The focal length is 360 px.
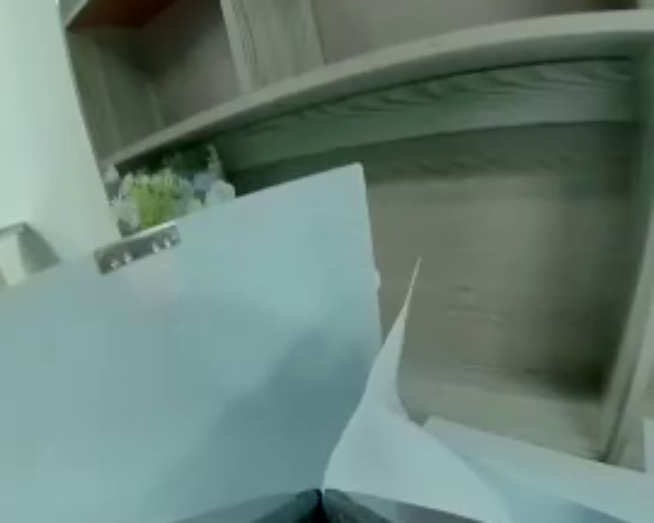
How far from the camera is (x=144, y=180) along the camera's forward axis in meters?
0.439

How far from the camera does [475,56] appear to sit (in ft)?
0.819

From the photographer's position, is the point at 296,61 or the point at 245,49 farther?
the point at 296,61

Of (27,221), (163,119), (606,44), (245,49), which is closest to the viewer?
(606,44)

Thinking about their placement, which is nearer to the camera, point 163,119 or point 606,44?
point 606,44

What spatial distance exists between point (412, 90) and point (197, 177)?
0.917ft

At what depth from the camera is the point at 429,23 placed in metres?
0.329

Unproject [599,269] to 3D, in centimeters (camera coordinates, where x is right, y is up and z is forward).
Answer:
(27.5, -0.1, 32.2)

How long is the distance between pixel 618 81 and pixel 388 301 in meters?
0.348

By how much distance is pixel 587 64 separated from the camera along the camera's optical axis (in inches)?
10.32

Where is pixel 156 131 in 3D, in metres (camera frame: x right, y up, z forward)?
(-0.271, 0.213, 0.552)

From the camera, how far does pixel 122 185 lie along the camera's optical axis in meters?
0.451

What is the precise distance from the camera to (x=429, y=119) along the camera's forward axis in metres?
0.360

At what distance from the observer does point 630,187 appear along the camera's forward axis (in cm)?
28.1

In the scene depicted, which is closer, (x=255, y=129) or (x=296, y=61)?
(x=296, y=61)

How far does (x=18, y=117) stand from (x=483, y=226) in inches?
51.81

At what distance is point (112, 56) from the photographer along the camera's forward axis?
0.487 m

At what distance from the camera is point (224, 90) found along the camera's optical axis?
481 mm

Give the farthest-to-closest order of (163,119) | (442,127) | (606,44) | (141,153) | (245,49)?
1. (163,119)
2. (141,153)
3. (442,127)
4. (245,49)
5. (606,44)

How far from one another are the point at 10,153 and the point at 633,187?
5.280 feet

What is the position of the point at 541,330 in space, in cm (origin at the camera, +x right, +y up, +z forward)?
(24.3, -7.3, 37.4)

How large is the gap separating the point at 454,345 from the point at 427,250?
0.127m

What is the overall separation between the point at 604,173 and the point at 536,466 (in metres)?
0.266
